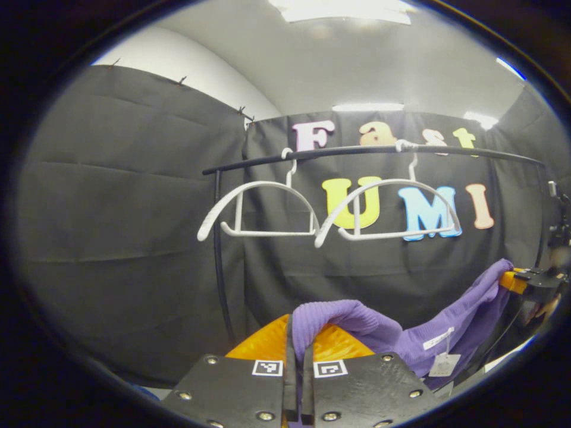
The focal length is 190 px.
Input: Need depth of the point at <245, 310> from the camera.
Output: I'd estimate 993 millimetres.
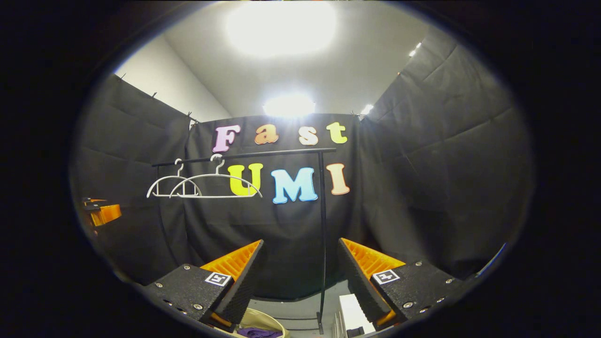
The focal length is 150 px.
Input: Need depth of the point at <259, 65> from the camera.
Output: I'd estimate 1643 millimetres.
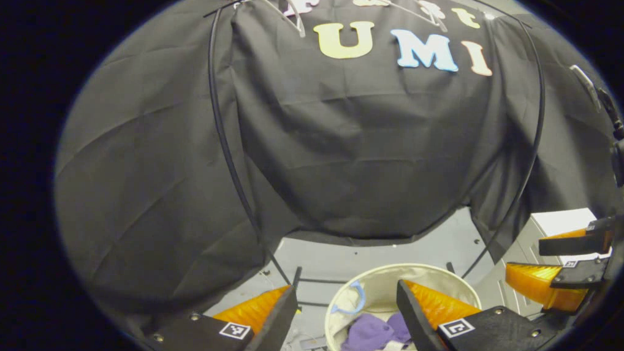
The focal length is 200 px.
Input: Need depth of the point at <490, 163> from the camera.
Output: I'd estimate 761 millimetres.
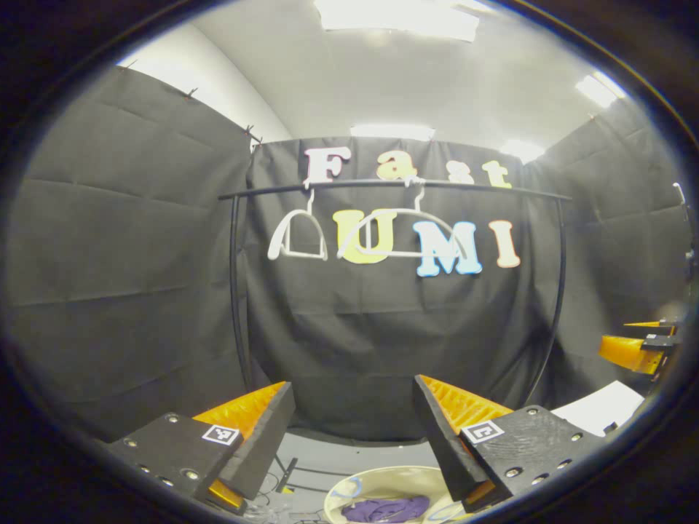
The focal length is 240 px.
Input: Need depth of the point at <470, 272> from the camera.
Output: I'd estimate 999 millimetres.
